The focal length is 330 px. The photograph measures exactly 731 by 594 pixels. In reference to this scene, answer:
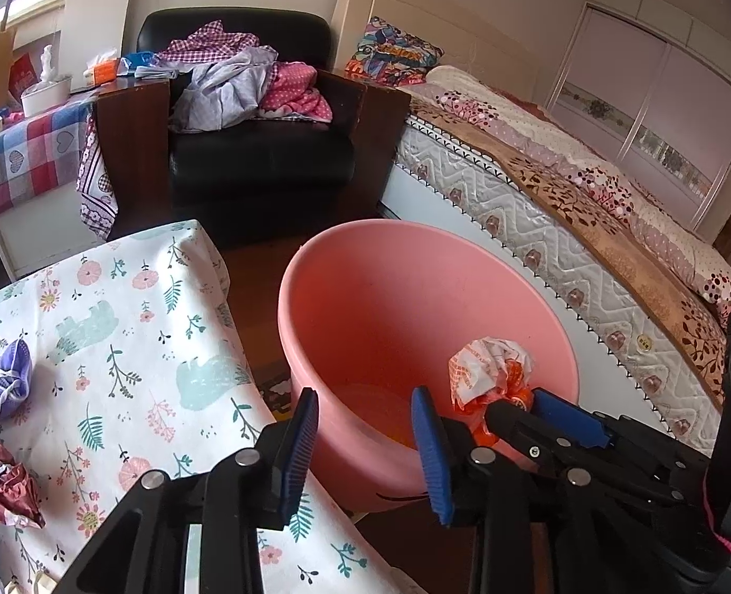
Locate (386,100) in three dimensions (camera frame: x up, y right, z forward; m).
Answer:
(0.609, 0.063, 0.872)

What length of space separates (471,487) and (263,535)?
0.113m

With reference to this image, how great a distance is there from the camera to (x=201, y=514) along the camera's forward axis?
60 mm

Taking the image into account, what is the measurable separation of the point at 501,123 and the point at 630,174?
205.6 centimetres

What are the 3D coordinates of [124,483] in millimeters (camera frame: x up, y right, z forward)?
(-95, -128, 114)

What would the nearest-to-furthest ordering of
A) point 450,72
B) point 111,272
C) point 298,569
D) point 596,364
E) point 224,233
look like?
point 298,569 → point 111,272 → point 596,364 → point 224,233 → point 450,72

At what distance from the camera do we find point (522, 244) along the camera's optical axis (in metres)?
0.786

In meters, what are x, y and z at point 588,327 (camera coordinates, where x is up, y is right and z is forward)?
(-0.069, 0.559, 0.676)

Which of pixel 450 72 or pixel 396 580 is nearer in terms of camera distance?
pixel 396 580

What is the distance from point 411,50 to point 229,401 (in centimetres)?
156.4

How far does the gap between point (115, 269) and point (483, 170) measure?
87.5 centimetres

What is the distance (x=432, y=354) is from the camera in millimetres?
354

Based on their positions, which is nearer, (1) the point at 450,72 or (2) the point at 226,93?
(2) the point at 226,93

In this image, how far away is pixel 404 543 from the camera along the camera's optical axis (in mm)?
445

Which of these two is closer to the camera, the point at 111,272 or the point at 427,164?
the point at 111,272

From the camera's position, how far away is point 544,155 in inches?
34.48

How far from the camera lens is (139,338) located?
0.582 feet

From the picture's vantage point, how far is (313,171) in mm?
895

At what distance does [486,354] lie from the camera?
0.552ft

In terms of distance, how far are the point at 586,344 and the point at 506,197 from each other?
439mm

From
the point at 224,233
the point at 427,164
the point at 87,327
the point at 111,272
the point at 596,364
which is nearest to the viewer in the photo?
the point at 87,327

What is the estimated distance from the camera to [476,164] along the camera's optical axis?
83.2 centimetres

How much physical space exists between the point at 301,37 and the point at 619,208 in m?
1.318
